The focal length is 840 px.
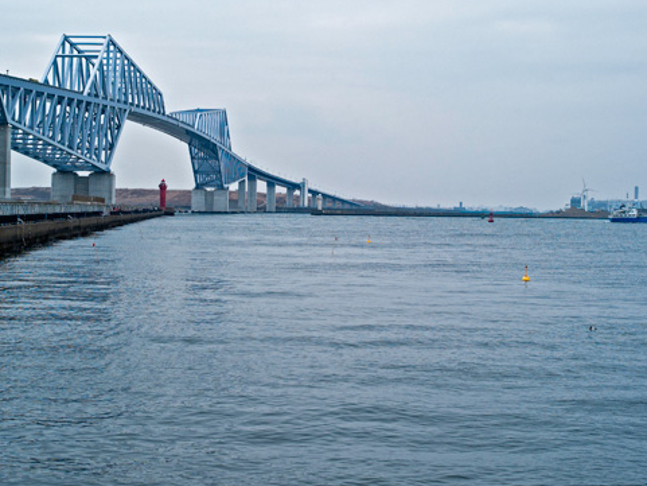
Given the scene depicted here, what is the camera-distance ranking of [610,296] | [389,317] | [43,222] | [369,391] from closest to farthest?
[369,391]
[389,317]
[610,296]
[43,222]

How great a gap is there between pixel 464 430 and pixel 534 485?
2317mm

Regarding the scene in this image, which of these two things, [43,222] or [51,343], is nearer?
[51,343]

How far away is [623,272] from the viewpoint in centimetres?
4791

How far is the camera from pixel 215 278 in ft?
127

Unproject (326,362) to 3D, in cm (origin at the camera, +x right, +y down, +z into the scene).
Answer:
(5, 251, 1766)

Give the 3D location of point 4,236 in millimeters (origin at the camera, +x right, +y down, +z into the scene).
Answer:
(-20041, -422, 52182)

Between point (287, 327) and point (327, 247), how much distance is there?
48.8m

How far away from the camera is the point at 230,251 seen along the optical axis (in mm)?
61542

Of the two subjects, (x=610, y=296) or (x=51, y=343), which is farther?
(x=610, y=296)

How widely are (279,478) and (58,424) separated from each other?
391cm

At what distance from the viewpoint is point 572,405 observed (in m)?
14.4

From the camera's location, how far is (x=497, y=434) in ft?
41.1

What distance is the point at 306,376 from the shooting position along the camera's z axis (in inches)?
638

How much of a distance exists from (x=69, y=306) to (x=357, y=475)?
18213 mm

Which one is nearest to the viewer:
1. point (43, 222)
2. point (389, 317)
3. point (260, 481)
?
point (260, 481)

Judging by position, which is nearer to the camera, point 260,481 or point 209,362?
point 260,481

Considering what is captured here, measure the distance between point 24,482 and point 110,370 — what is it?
6466 millimetres

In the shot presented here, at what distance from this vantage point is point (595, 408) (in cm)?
1432

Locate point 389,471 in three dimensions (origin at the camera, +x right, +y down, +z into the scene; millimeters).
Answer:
(836, 2904, 10738)

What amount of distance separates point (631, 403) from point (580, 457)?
377 cm

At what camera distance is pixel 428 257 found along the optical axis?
5811 centimetres

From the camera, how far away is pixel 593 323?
999 inches
